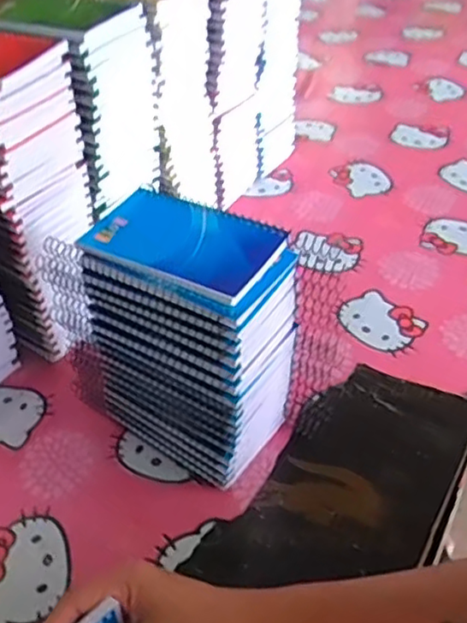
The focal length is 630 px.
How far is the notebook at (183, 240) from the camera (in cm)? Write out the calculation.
Edges: (78, 244), (287, 234)
Actual size: about 14.5 cm
Size in pixels = sqrt((287 - 78)^2 + (244 - 234)^2) = 209 px
Depth = focal length * actual size / size in pixels = 630 * 14.5 / 209 = 43.7 cm
